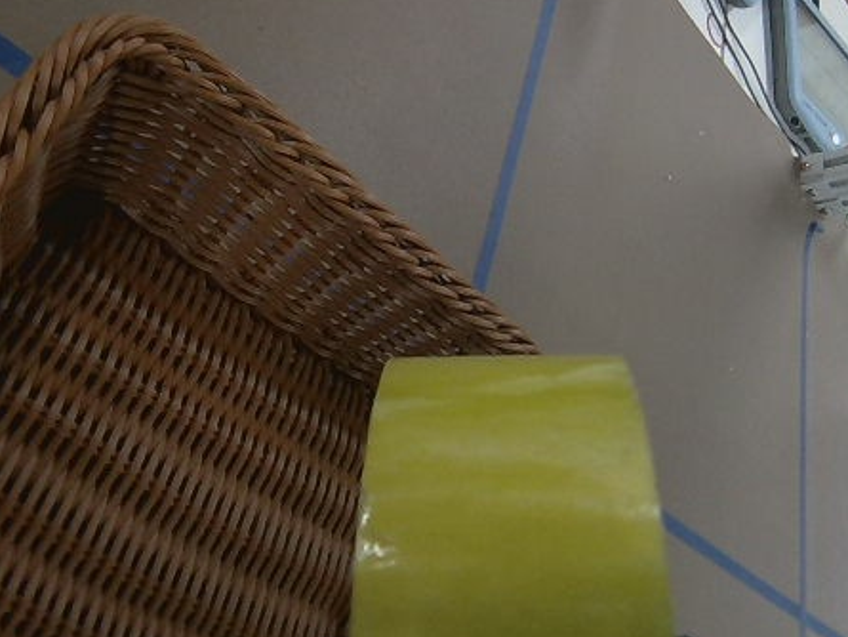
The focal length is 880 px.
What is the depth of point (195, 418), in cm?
29.6
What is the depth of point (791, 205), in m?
0.773
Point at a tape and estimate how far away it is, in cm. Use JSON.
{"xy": [509, 542], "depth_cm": 11.6}
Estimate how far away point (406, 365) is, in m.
0.147
